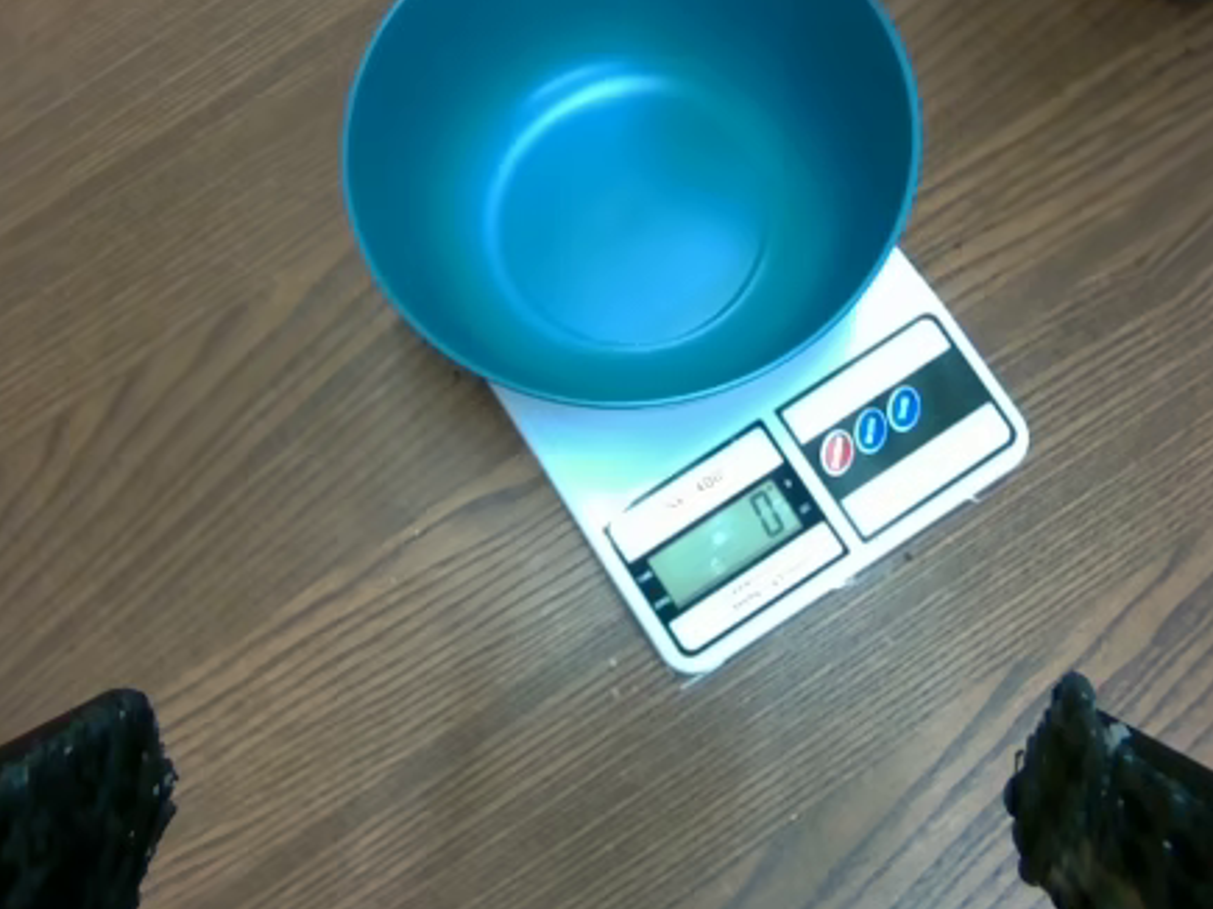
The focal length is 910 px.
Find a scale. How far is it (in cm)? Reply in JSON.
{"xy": [745, 492], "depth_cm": 31.7}
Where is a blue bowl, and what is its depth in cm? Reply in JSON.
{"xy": [634, 118], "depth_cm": 33.4}
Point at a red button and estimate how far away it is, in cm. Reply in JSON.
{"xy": [837, 447], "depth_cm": 31.9}
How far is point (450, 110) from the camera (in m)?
0.311
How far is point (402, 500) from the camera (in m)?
0.345
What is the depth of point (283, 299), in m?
0.370
